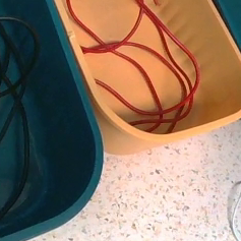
camera to the orange bin at pixel <235, 83> longer than camera to pixel <52, 123>?
Yes.

Estimate how far from the lens pixel <78, 120> is. Answer in metres.
~0.258 meters.

Is pixel <167, 198> at a shallower depth than pixel <77, 233>?
No.

Pixel <60, 157> is how far from the camera (metres)?
~0.279 meters.

Which is nearest the camera out of pixel <26, 127> and pixel <147, 90>?
Pixel <26, 127>.

Please give distance of the orange bin at pixel <235, 83> from pixel <78, 120>. Answer in metres.
~0.164 meters.

